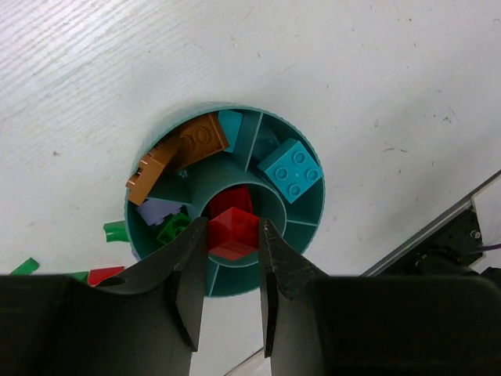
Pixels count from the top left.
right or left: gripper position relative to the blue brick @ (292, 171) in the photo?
left
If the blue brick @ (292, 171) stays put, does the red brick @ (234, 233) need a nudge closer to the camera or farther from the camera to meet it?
farther
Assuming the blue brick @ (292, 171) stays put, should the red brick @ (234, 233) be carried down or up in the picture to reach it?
up
